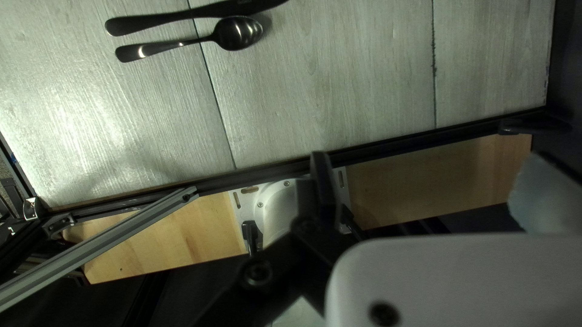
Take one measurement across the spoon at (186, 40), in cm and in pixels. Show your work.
True size ≈ 19.5 cm
Edge pixels: (115, 51), (262, 29)
Size in pixels = √((262 - 115)² + (51 - 29)²) = 149 px
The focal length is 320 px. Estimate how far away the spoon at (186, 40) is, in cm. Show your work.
Distance from the camera = focal length · true size / size in pixels = 320 · 19.5 / 149 = 41.9 cm
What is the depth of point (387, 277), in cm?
7.3
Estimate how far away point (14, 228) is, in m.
0.49
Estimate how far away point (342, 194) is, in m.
0.52
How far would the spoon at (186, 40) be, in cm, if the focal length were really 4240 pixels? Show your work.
Distance from the camera = focal length · true size / size in pixels = 4240 · 19.5 / 149 = 554.9 cm
